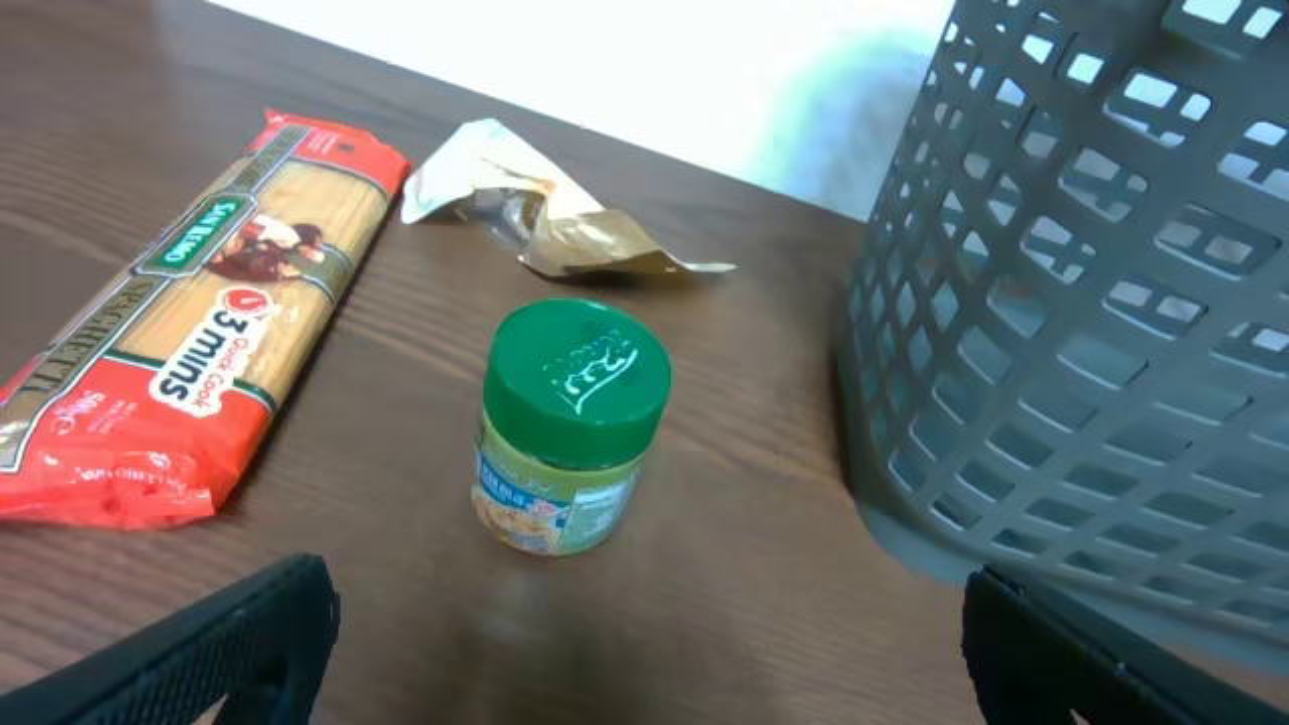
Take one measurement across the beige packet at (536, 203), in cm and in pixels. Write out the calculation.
Actual size ≈ 20.3 cm
Edges: (426, 162), (720, 273)
Size in the image = sqrt((720 - 426)^2 + (273 - 162)^2) = 314 px
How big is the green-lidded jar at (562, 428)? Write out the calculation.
Actual size ≈ 10.0 cm
Edges: (528, 551), (598, 305)
Size in the image = sqrt((598 - 528)^2 + (551 - 305)^2) = 256 px
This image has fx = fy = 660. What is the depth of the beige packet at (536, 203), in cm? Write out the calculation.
Distance = focal length * actual size / size in the image = 660 * 20.3 / 314 = 42.7 cm
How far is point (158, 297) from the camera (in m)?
0.272
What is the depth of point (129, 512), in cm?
22.2
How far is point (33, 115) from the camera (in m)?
0.394
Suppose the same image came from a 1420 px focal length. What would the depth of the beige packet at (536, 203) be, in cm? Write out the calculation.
Distance = focal length * actual size / size in the image = 1420 * 20.3 / 314 = 91.8 cm
